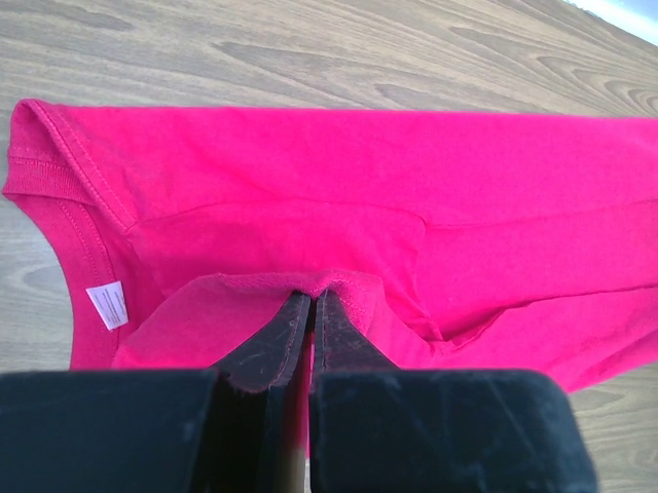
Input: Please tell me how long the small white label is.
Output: 0.027 metres
